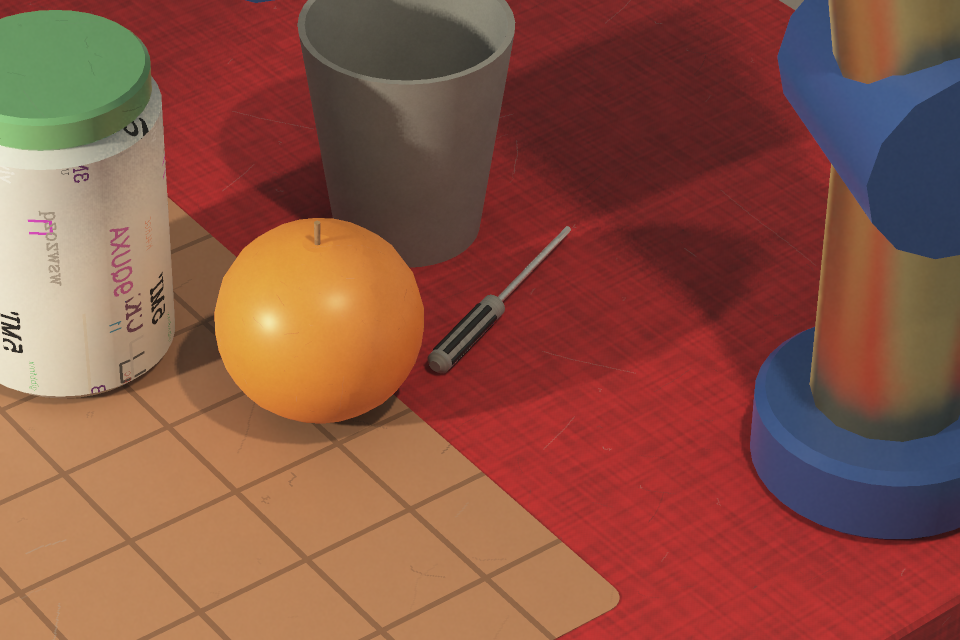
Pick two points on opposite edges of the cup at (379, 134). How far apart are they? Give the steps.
Physical size ≈ 7.5 cm
Edges: (317, 134), (495, 134)
Apparent size = 495 - 317 = 178 px
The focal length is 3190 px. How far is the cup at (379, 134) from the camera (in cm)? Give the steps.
Distance from the camera = focal length × physical size / apparent size = 3190 × 7.5 / 178 = 134.4 cm
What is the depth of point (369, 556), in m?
1.225
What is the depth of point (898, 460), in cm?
122.0
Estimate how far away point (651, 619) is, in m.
1.200
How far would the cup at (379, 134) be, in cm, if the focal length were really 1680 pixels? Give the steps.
Distance from the camera = focal length × physical size / apparent size = 1680 × 7.5 / 178 = 70.8 cm
